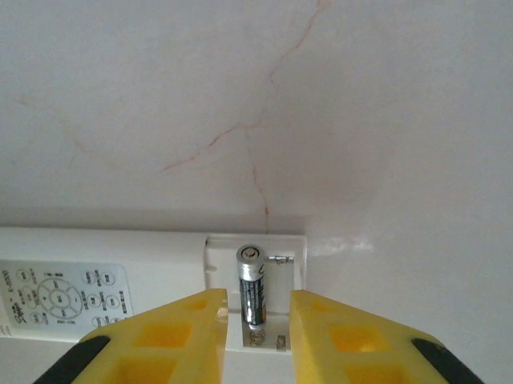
Numbering the items starting from the image's right edge, which gets number 1, the white remote near <143, 261> or the battery near <253, 290>?
(1) the white remote (2) the battery
-> (2)
If this photo were printed on thin paper and held up to a light, would the white remote near <143, 261> look to the right or left of the battery near <253, 290> when seen from the back?
(1) left (2) right
-> (2)
